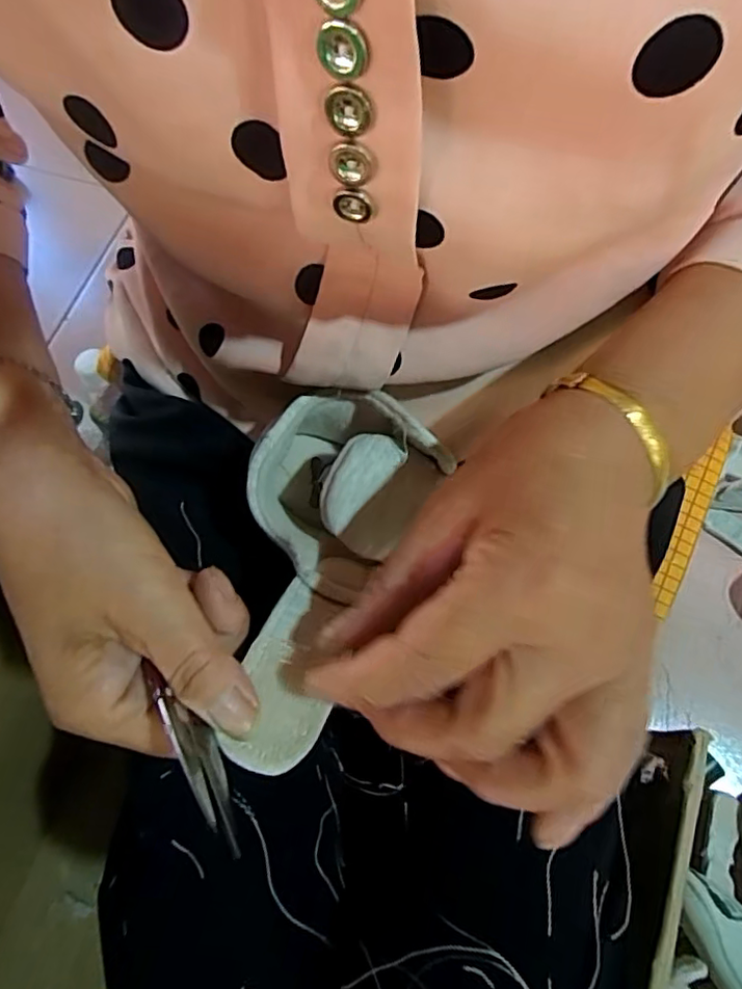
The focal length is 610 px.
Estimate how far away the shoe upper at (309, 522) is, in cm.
24.6
